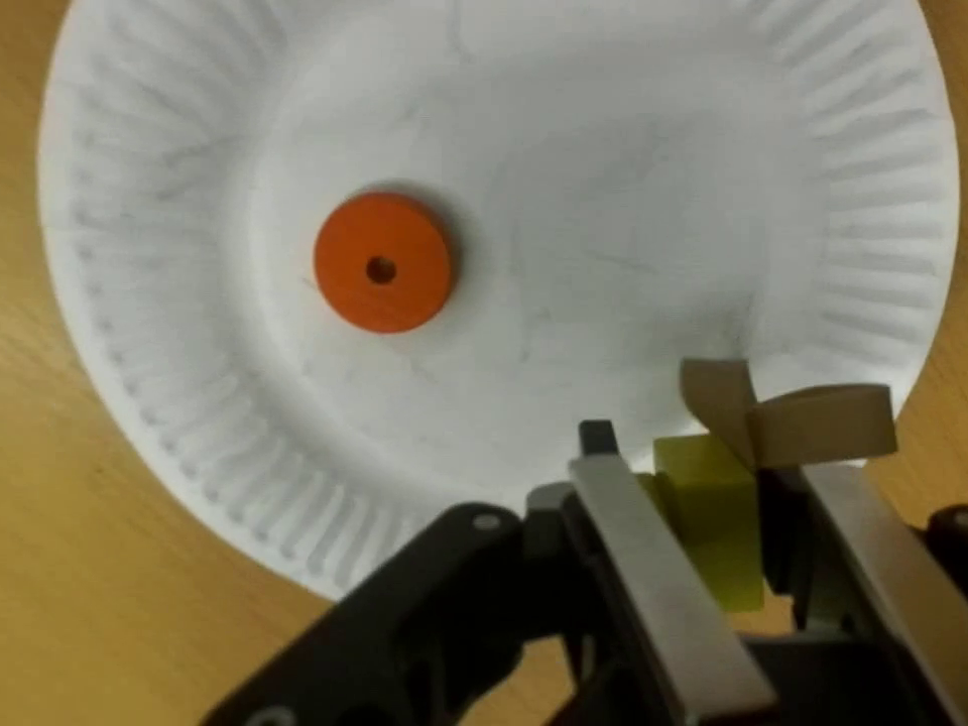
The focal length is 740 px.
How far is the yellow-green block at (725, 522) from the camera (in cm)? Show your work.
Actual span ≈ 3.1 cm
Edges: (671, 438), (764, 582)
Span in the image = sqrt((764 - 671)^2 + (582 - 438)^2) = 171 px
Depth = focal length * actual span / span in the image = 740 * 3.1 / 171 = 13.4 cm
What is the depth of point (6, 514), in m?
0.24
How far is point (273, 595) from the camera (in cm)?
25.3
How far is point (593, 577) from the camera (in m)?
0.10
